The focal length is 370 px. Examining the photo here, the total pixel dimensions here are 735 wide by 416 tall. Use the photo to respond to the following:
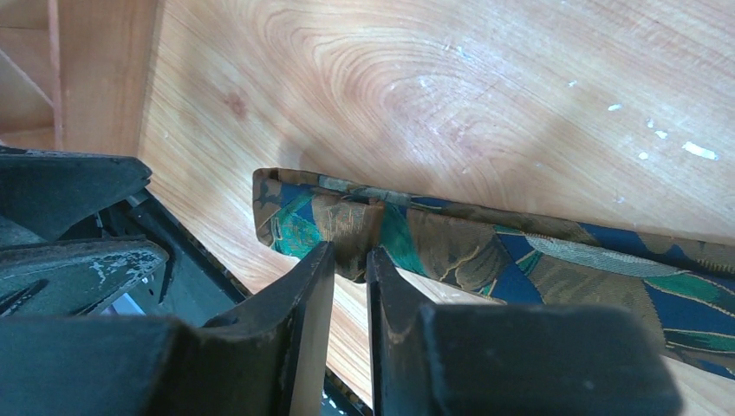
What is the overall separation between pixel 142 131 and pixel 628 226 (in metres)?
0.29

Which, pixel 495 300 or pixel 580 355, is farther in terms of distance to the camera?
pixel 495 300

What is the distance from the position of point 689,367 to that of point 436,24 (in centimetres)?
15.3

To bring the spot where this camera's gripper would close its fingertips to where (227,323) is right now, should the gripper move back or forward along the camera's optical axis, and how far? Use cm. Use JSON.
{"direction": "back", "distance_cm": 7.7}

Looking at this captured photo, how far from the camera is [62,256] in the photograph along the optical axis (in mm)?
121

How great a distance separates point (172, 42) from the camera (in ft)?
0.70

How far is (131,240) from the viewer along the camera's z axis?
0.14m

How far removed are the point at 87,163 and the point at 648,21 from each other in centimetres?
21.1

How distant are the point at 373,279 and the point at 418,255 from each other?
60 millimetres

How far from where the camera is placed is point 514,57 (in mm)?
127

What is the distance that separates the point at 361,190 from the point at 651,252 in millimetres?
112

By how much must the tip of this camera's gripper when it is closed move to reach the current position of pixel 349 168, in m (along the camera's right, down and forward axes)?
(-0.001, -0.036, 0.030)

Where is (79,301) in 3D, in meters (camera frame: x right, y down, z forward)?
(-0.103, 0.034, 0.133)

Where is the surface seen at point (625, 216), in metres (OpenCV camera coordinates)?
(0.089, 0.004, 0.126)

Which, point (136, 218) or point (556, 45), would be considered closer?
point (556, 45)

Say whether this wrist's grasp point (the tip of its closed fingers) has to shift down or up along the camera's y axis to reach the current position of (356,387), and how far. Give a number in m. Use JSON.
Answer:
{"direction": "down", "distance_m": 0.097}

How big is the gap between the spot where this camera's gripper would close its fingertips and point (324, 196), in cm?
2.7

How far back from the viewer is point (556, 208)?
13.6 centimetres

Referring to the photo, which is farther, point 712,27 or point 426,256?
point 426,256

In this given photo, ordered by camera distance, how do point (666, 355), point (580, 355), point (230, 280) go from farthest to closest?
1. point (230, 280)
2. point (666, 355)
3. point (580, 355)

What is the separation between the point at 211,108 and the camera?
216 millimetres

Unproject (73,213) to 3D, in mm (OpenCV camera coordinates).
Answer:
(-134, 4, 169)

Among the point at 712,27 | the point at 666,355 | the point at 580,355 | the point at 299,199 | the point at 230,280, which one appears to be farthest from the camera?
the point at 230,280

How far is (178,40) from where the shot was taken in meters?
0.21

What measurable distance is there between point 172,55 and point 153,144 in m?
0.07

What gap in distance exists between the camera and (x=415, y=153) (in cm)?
15.9

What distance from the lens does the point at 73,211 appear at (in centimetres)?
16.9
